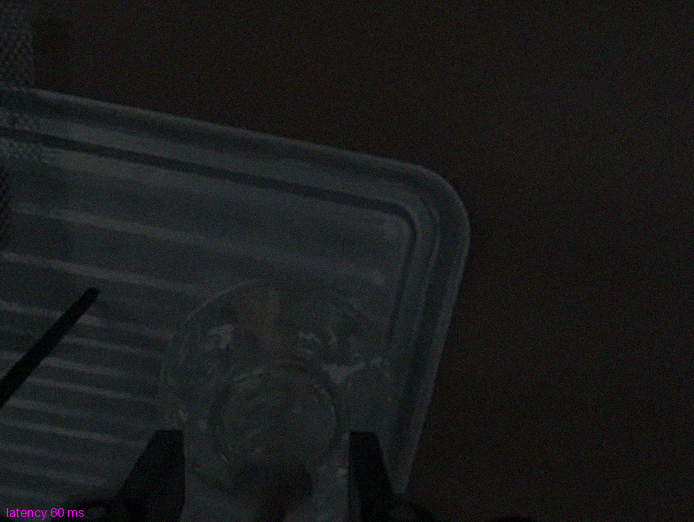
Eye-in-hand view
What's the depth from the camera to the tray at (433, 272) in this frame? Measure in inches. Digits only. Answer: 9.1
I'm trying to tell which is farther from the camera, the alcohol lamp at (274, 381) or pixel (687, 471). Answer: pixel (687, 471)
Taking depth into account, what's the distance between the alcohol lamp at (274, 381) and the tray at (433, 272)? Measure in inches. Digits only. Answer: 3.2
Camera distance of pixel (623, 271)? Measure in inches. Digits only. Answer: 9.7
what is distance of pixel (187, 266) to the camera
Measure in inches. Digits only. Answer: 9.0
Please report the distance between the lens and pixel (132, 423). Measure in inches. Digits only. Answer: 9.4
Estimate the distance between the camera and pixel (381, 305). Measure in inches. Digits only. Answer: 9.3
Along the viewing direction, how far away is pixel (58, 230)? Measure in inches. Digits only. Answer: 8.6
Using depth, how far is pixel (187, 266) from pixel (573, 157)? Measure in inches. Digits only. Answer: 6.0
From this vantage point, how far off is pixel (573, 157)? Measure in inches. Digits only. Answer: 9.3
